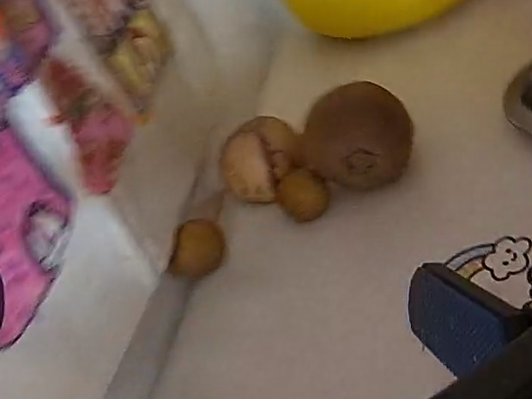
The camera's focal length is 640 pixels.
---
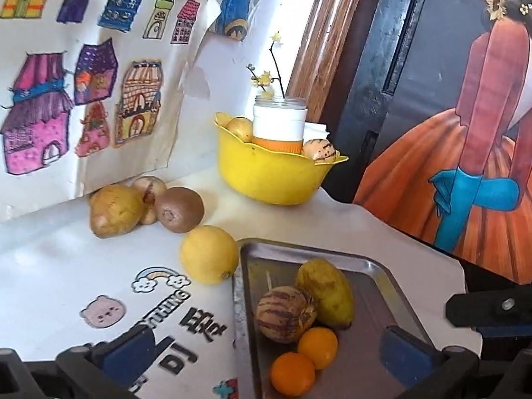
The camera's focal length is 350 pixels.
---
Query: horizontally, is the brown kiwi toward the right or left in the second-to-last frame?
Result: Right.
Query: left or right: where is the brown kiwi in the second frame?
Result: Left.
